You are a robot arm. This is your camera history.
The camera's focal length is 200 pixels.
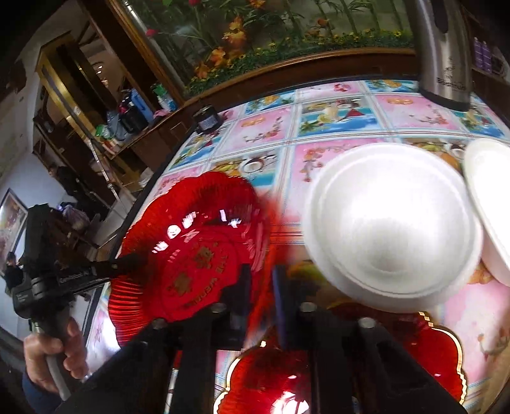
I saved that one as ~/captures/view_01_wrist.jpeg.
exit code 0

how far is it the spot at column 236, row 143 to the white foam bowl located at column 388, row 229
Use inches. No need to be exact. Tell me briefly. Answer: ~11 in
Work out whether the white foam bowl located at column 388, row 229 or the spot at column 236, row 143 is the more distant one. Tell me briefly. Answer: The spot at column 236, row 143 is more distant.
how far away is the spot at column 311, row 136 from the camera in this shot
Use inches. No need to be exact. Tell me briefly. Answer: Estimated at 10 in.
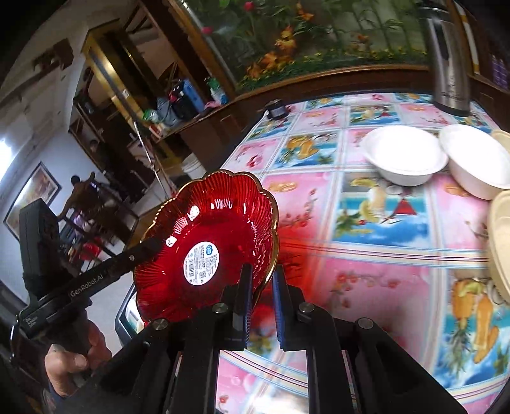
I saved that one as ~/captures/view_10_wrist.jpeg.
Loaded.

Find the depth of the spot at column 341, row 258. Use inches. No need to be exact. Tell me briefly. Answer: Approximately 8 in.
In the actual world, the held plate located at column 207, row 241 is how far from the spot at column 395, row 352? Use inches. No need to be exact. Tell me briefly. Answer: About 7 in, straight-line.
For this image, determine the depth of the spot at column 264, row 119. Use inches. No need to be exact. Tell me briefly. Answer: I'd say 24 in.
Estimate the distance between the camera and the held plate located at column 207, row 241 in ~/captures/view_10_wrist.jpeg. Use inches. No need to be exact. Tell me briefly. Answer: It's about 8 in away.
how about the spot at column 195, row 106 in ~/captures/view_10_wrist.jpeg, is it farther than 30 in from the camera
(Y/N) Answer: Y
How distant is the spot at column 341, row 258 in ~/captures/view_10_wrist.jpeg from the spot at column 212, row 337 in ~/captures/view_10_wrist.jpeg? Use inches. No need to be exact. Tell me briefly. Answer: Roughly 7 in in a straight line.
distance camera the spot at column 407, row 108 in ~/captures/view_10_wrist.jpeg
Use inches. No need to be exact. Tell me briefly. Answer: Estimated at 13 in.
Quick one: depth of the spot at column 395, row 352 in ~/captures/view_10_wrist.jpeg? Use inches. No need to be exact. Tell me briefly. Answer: Maybe 2 in.
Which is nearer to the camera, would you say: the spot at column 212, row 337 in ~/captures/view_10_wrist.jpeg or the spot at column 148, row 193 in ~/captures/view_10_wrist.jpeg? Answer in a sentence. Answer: It looks like the spot at column 212, row 337 in ~/captures/view_10_wrist.jpeg is nearer.
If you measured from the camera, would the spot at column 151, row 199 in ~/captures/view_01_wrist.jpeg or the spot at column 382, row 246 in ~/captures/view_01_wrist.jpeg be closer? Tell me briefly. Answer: Looks like the spot at column 382, row 246 in ~/captures/view_01_wrist.jpeg.
